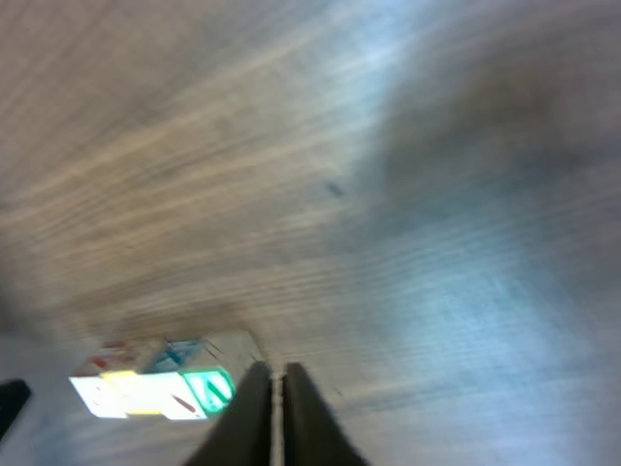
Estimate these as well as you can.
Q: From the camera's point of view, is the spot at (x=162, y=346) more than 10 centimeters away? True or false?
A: True.
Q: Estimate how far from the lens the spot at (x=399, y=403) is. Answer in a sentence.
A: The z-distance from the camera to the spot at (x=399, y=403) is 21.6 centimeters.
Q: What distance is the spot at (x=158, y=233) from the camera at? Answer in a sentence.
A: The z-distance from the camera to the spot at (x=158, y=233) is 21.3 centimeters.
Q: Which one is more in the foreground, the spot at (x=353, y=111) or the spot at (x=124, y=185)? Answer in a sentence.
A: Of the spot at (x=353, y=111) and the spot at (x=124, y=185), nearest the camera position is the spot at (x=353, y=111).
